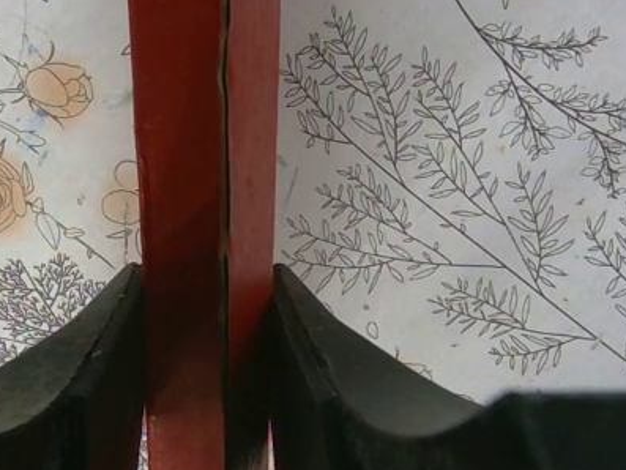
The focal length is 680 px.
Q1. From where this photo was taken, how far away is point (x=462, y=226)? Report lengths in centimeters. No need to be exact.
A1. 21 centimeters

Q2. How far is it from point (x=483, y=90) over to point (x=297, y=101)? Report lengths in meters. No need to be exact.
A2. 0.05 meters

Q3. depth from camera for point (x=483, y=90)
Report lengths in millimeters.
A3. 199 millimeters

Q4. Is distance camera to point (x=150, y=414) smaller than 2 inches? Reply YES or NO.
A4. NO

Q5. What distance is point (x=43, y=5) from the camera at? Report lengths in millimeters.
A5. 175 millimeters

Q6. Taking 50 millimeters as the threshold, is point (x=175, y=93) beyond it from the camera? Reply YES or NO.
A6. YES

